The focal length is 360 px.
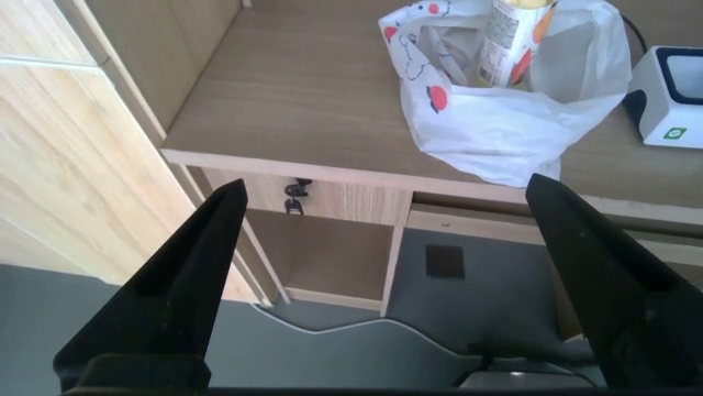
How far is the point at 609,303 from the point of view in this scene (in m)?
0.087

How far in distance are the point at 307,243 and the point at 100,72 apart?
28.42 inches

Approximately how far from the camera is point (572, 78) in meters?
0.476

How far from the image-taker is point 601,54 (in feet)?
1.497

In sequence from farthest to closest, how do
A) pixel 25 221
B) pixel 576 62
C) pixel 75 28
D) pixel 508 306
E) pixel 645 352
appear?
pixel 508 306 > pixel 25 221 > pixel 576 62 > pixel 75 28 > pixel 645 352

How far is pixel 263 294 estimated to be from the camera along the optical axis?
3.189 ft

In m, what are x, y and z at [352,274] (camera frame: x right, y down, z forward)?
(0.008, 0.181, 0.984)

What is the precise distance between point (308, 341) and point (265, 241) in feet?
1.289

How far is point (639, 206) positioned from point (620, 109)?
0.153 m

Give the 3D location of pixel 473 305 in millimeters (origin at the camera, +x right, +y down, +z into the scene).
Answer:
(361, 283, 1055)

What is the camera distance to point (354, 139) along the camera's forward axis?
0.454m

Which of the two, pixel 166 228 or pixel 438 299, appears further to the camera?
pixel 438 299

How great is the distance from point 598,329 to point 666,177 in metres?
0.455

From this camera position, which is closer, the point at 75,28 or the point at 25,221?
the point at 75,28

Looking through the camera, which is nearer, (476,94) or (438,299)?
(476,94)

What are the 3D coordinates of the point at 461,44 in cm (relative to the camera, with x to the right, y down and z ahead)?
(16.6, -23.9, 53.3)

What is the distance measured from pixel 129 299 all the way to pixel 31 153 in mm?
597

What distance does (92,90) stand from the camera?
1.283ft

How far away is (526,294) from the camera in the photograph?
3.503ft

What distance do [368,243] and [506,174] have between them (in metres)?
0.667

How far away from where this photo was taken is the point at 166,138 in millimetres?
463

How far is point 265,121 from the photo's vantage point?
47.4cm

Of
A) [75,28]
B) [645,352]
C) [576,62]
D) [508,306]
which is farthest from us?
[508,306]
